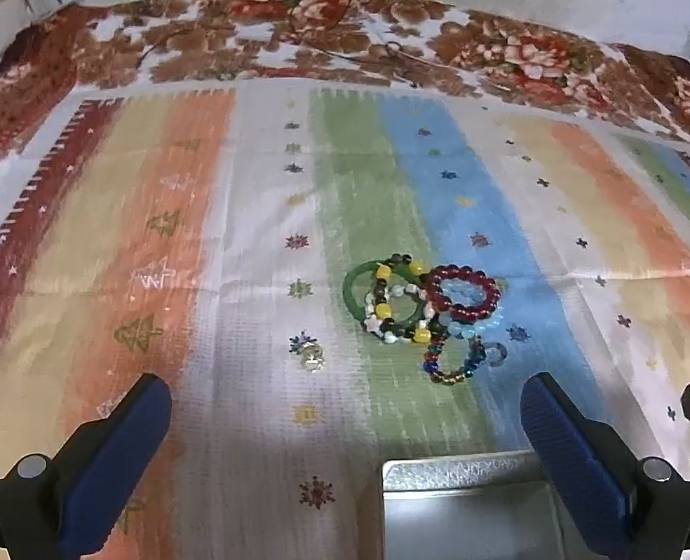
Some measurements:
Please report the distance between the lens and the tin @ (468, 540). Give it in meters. Approximately 0.235 m.
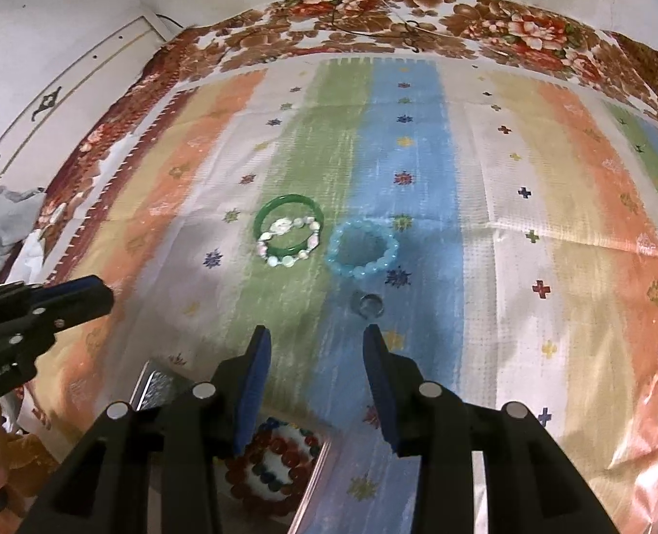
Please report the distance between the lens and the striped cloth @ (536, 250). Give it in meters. Approximately 0.243 m.
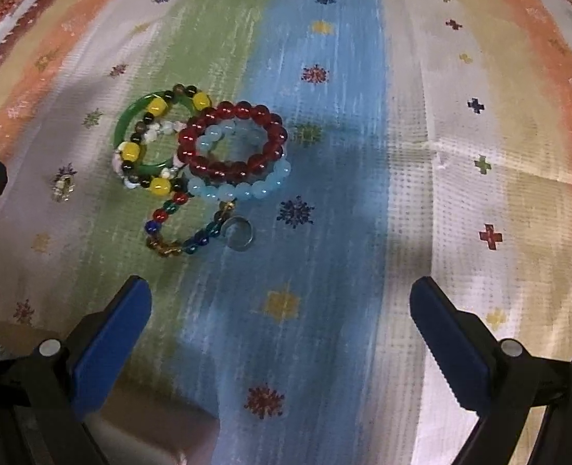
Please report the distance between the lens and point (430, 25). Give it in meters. Approximately 0.255 m.
